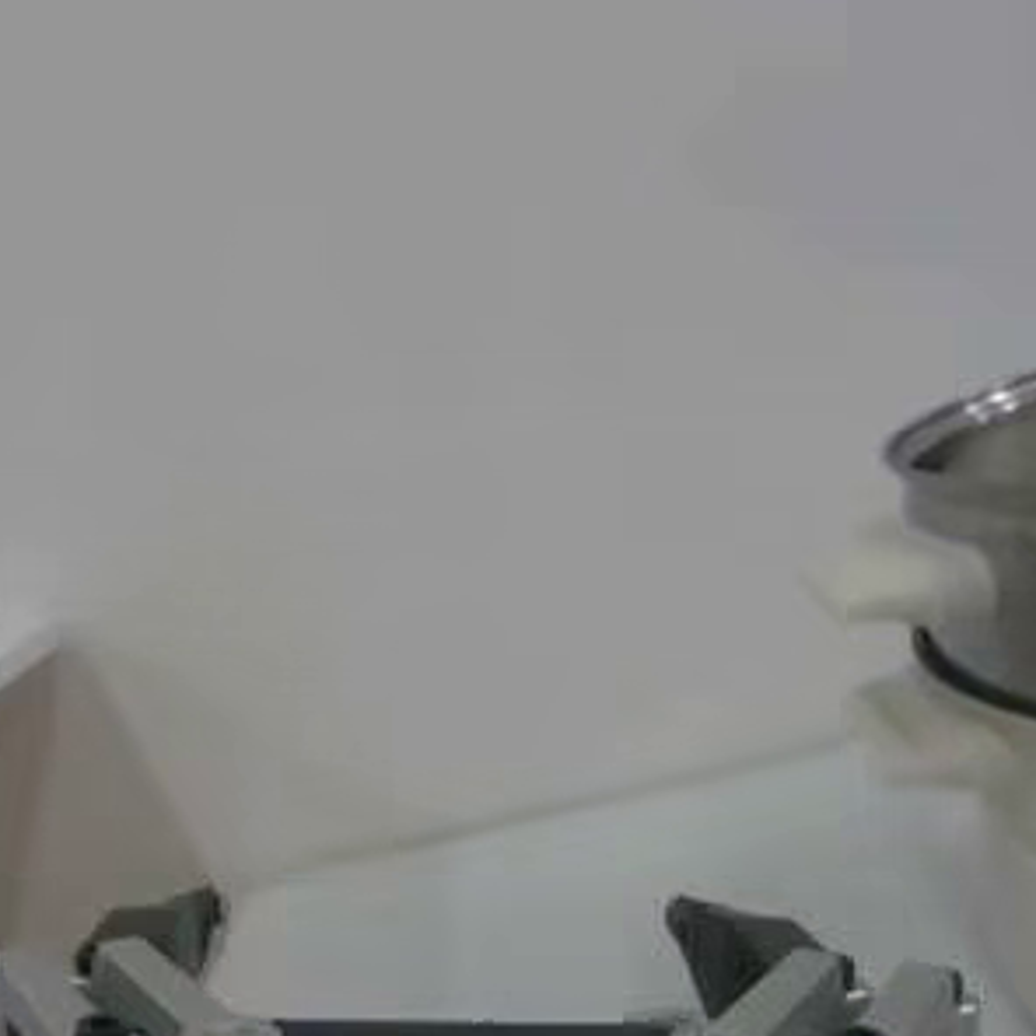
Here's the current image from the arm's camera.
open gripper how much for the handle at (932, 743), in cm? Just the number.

3.3

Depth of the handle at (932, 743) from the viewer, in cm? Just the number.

38.8

